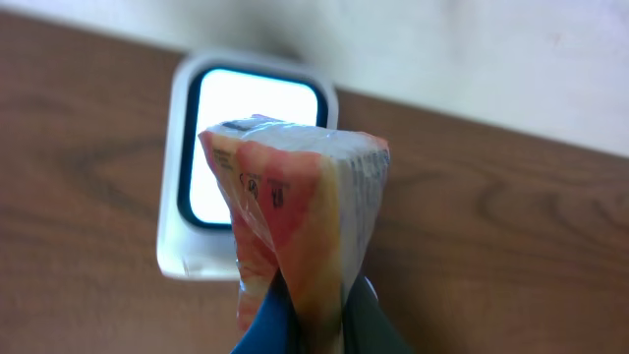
1. Depth of pixel x=322, y=277 from the viewer?
a: 3 inches
b: 1 inch
a
2. Is the distance from the camera to pixel x=433, y=163 smaller than the distance from the camera to pixel x=42, y=226?
a: Yes
b: No
b
3. Tell me the distance from the viewpoint to pixel x=34, y=150.
a: 8 inches
b: 3 inches
c: 5 inches
d: 2 inches
a
4. Pixel x=293, y=71 — depth?
a: 7 inches
b: 4 inches
a
